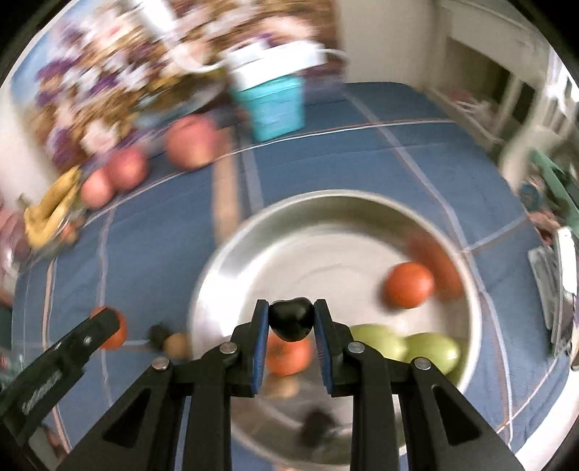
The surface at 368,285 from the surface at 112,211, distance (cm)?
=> 38.6 cm or so.
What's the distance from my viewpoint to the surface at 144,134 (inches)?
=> Around 11.3 in.
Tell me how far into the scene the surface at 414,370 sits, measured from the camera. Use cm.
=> Close to 6.2 cm.
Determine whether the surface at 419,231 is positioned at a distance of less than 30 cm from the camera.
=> Yes
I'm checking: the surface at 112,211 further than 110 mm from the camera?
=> Yes
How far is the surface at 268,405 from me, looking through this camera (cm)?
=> Approximately 14.9 cm.
